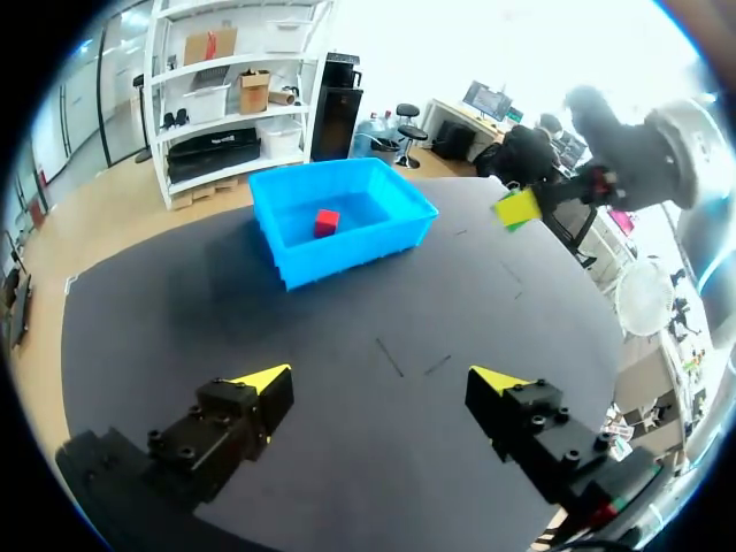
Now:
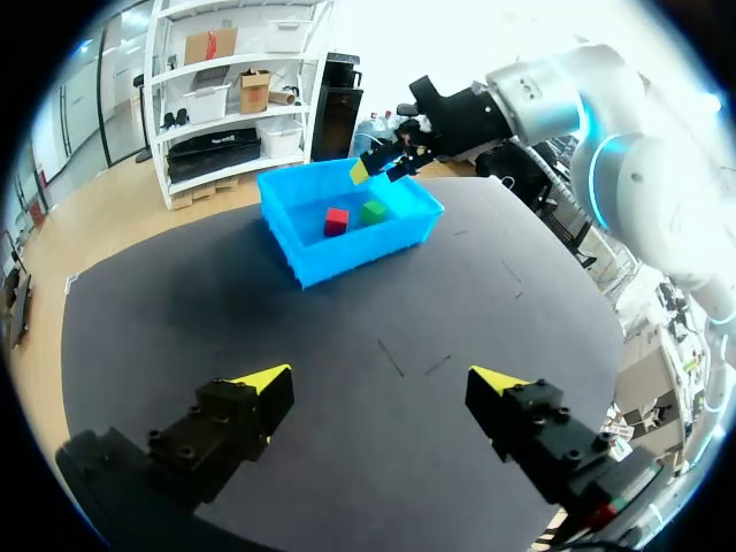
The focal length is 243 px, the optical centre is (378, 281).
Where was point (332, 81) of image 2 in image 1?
[332, 81]
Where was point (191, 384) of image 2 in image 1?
[191, 385]
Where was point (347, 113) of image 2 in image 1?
[347, 113]
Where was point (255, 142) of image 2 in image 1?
[255, 142]
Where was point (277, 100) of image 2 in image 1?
[277, 100]
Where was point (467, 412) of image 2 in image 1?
[467, 412]
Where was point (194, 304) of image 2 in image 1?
[193, 304]
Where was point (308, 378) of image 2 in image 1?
[307, 378]
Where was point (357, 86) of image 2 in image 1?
[356, 86]
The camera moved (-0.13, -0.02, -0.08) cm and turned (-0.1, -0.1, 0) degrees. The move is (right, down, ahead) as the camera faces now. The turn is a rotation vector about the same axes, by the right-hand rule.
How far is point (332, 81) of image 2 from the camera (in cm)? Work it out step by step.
In image 1: (332, 81)
Lens distortion: too large to triangulate
Estimated depth ~ 135.3 cm
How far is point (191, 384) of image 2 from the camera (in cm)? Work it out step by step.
In image 1: (191, 385)
Lens distortion: too large to triangulate
Estimated depth ~ 17.8 cm
